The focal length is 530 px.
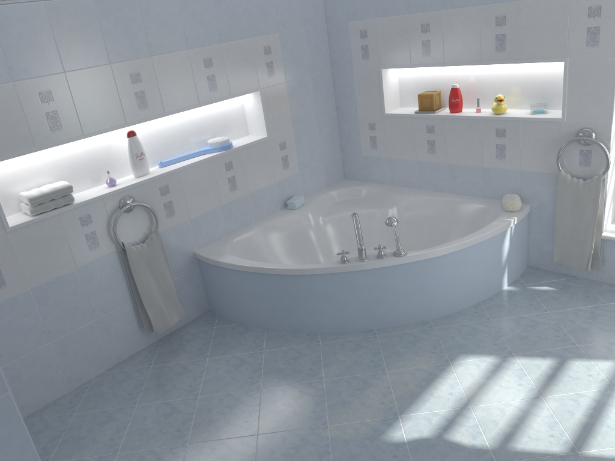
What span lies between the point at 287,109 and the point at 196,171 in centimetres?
88

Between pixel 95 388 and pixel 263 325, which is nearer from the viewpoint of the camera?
pixel 95 388

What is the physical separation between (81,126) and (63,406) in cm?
151

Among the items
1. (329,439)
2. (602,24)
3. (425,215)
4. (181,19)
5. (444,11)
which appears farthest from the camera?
(425,215)

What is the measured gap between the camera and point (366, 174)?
4.26m

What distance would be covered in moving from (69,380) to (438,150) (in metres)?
2.75

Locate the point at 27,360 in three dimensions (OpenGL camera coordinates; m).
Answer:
(-1.47, -0.68, -2.80)

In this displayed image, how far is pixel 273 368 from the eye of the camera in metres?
2.94

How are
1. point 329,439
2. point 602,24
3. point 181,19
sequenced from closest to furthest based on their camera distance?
point 329,439, point 602,24, point 181,19

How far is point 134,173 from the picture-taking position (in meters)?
3.16

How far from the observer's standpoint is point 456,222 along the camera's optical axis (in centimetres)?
369

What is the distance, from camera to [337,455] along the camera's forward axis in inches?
90.9

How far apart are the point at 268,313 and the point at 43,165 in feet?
4.95

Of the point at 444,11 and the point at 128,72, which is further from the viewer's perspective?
the point at 444,11

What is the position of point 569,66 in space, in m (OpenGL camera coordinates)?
(1.45, 0.91, -2.96)

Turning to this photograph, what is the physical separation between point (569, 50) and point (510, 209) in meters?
0.96

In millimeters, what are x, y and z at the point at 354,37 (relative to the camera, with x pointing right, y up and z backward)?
(341, 1397, -3853)

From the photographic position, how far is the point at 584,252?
3.20 metres

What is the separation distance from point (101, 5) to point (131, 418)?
214cm

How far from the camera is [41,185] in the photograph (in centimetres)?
289

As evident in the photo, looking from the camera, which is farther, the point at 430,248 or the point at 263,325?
the point at 263,325

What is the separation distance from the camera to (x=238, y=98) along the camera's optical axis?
12.3 feet

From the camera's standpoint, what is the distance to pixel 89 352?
3.05 metres
